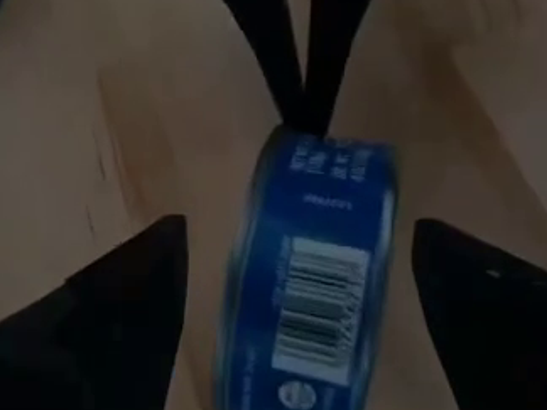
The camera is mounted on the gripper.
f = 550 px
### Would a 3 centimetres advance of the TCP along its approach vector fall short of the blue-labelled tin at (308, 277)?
No

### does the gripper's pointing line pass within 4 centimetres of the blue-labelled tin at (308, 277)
Yes

